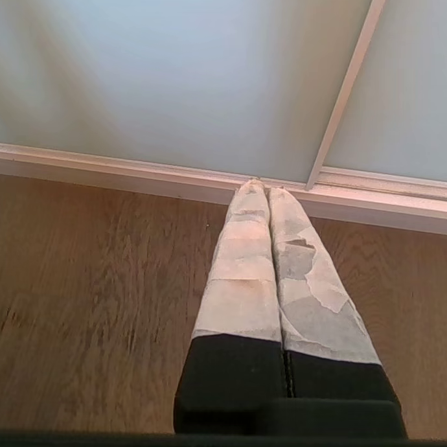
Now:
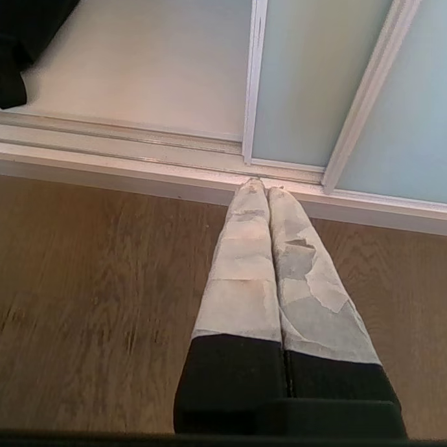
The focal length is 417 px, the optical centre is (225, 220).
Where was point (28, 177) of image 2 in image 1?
[27, 176]
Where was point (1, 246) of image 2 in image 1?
[1, 245]
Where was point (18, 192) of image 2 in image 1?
[17, 191]
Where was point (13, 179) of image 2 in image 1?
[12, 178]
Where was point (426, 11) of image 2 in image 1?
[426, 10]
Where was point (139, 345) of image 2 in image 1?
[139, 345]
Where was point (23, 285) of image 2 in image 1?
[23, 284]
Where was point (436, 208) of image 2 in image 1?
[437, 207]
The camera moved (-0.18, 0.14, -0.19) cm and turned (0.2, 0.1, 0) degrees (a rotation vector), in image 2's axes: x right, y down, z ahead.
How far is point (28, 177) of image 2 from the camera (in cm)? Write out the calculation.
In image 1: (27, 176)
Lens distortion: small
Without the rotation = (27, 176) rotated by (-0.2, -0.1, 0) degrees = (26, 177)
Shift in x = 26 − 28 = -2 px, too small to triangulate
Depth ≈ 82.9 cm
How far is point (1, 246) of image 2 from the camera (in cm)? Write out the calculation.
In image 1: (1, 245)
Lens distortion: small
Without the rotation = (1, 245) rotated by (-0.2, -0.1, 0) degrees = (0, 246)
Shift in x = 0 − 1 = -1 px, too small to triangulate
Depth ≈ 76.8 cm
